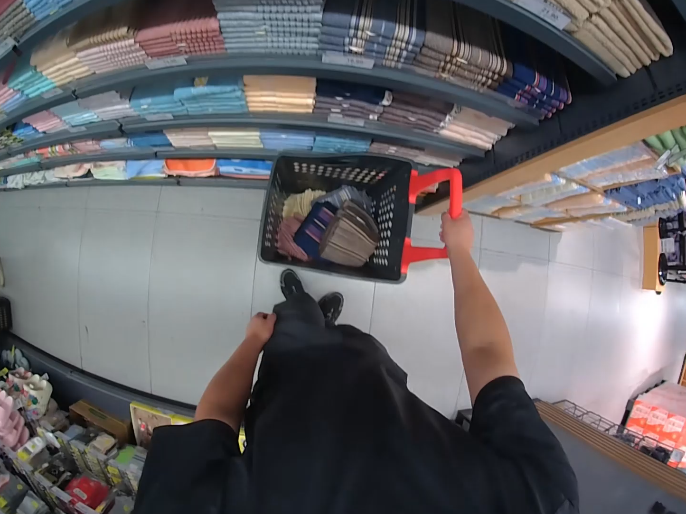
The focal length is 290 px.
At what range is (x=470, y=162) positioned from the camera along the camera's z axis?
1032mm

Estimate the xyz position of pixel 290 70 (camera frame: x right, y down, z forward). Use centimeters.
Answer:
(-11.7, -42.4, 55.7)

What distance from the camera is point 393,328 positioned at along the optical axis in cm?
156.9

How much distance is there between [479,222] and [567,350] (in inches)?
62.84

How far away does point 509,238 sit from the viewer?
1735 mm

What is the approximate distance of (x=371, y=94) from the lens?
664 mm

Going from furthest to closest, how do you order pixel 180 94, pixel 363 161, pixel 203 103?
pixel 363 161 → pixel 203 103 → pixel 180 94

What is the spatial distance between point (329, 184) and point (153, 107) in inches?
31.58

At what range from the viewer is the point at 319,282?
4.820ft

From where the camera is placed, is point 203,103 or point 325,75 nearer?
point 325,75

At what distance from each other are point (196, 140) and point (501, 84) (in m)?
1.013

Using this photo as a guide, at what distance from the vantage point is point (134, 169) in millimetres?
1194

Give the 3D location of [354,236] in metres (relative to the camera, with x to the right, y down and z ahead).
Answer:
(0.041, -0.075, 1.070)

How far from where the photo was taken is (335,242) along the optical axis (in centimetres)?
110.0

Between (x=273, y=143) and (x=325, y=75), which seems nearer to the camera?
(x=325, y=75)

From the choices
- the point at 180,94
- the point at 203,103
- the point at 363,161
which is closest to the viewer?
the point at 180,94

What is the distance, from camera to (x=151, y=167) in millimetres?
1185

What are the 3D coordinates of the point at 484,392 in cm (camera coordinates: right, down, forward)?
(18.3, 17.3, 31.6)

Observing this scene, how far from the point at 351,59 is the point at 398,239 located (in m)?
0.577

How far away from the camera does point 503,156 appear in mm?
783

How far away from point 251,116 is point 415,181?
539 millimetres

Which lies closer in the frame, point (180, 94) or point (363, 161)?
point (180, 94)

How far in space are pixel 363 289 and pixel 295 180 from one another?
2.133ft
